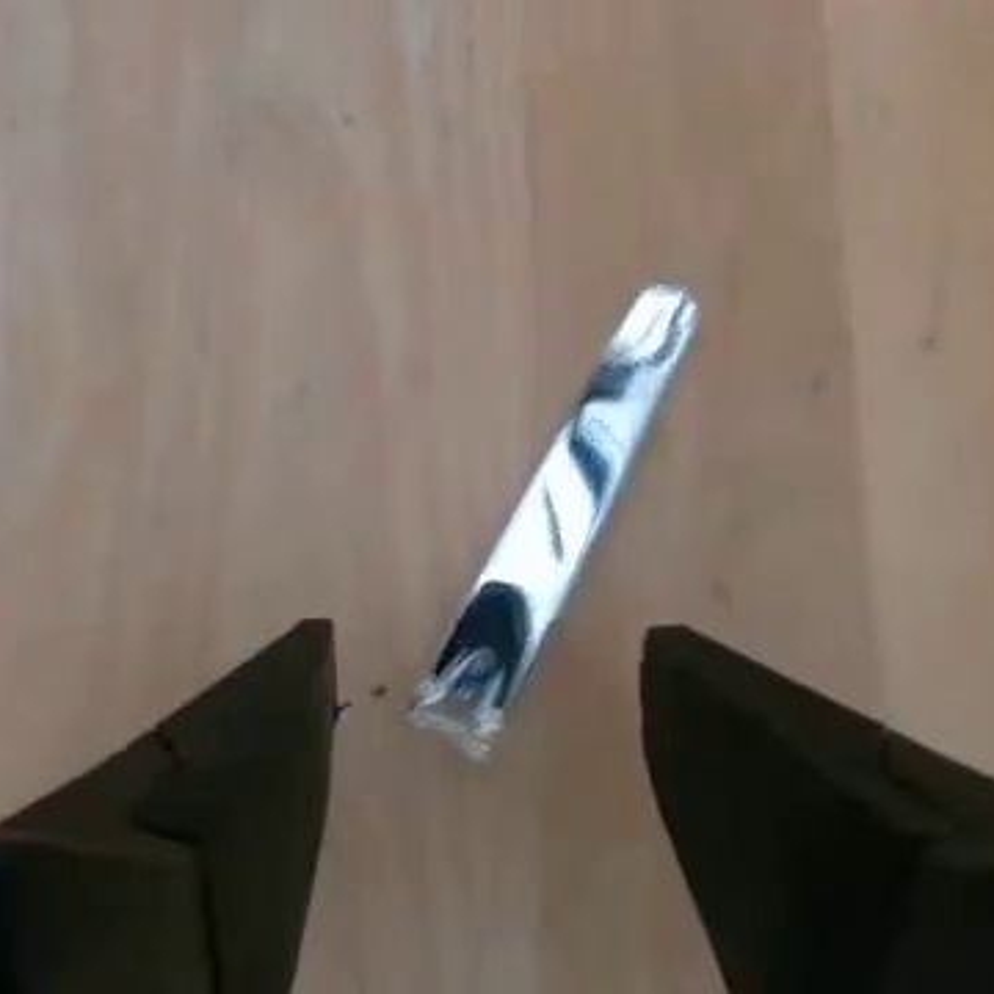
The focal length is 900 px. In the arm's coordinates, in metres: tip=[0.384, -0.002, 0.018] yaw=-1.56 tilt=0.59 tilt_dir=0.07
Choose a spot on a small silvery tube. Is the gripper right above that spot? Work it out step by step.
Small silvery tube: pixel (572, 498)
Going straight down, the gripper lands at: (475, 660)
Offset right in the image ≈ 0.015 m
Offset up in the image ≈ 0.024 m
Image right, in the arm's axes = (cos(yaw), sin(yaw)) = (cos(-1.56), sin(-1.56)) = (0.011, -1.000)
Image up, in the arm's axes = (-sin(yaw), cos(yaw)) = (1.000, 0.011)
Move = offset right × image right + offset up × image up = 0.015 × (0.011, -1.000) + 0.024 × (1.000, 0.011) = (0.024, -0.015) m
Target = tip + move = (0.384, -0.002) + (0.024, -0.015) = (0.408, -0.017) m
Distance to move = √(0.024² + (-0.015)²) = 0.028 m
Lined up (within 0.02 m)? 0.028 ≥ 0.02, so no
